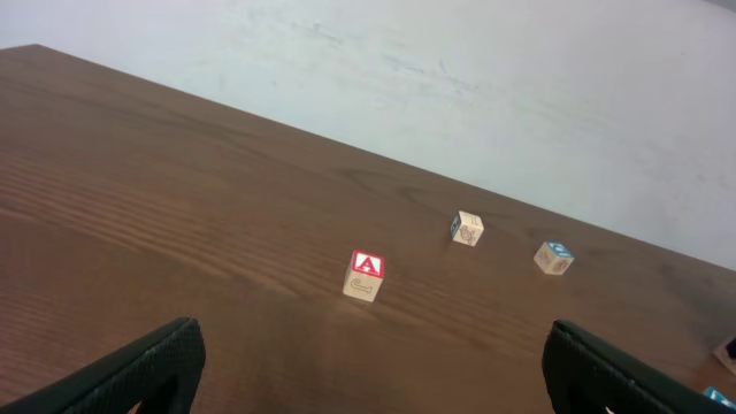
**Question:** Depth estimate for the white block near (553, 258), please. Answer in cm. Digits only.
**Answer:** 46.4

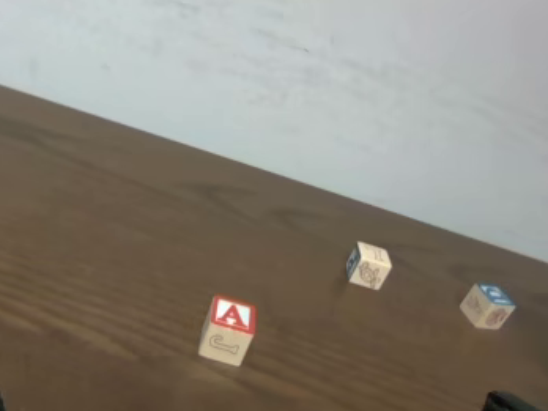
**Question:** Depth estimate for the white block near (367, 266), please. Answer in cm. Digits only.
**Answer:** 45.8

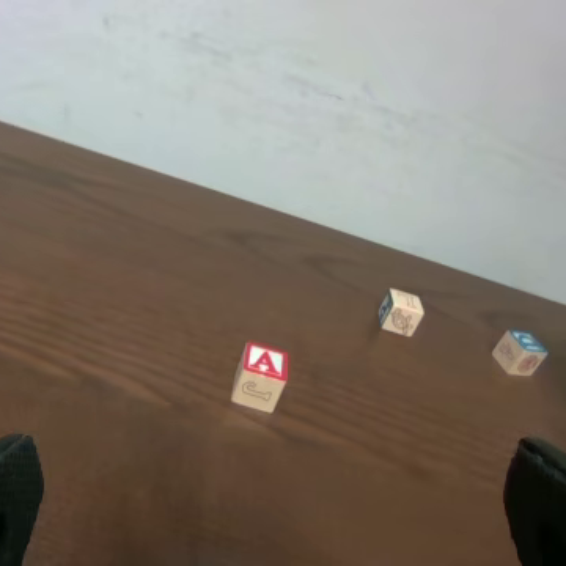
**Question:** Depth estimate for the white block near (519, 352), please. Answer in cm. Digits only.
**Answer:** 46.4

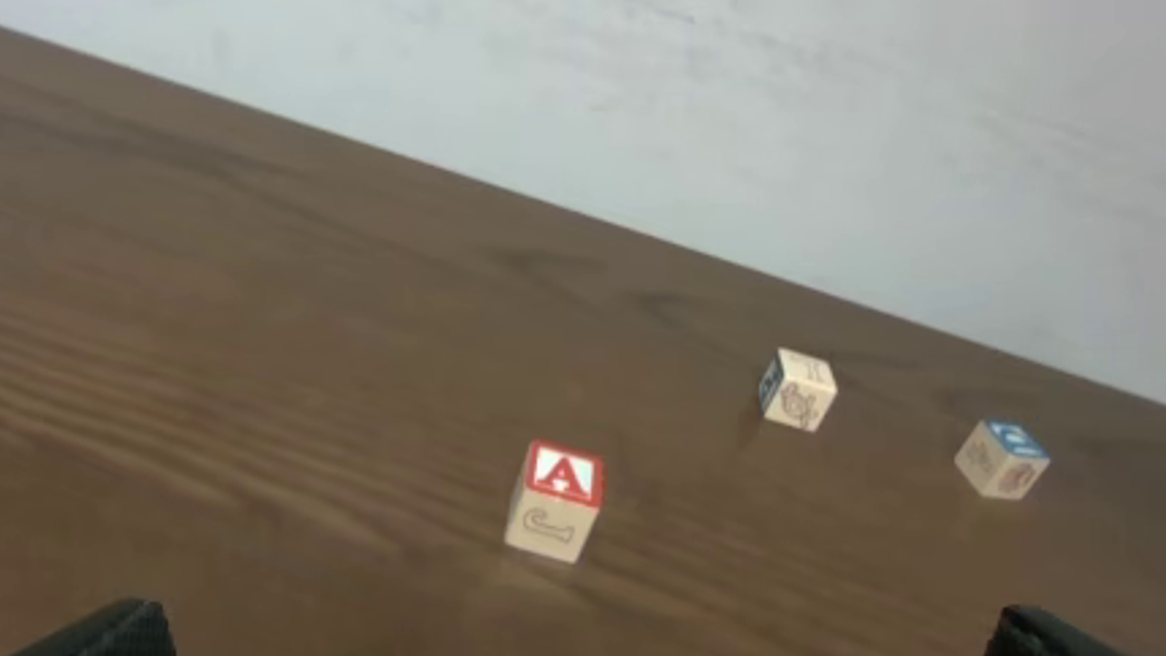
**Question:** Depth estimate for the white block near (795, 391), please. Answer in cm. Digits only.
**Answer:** 45.8

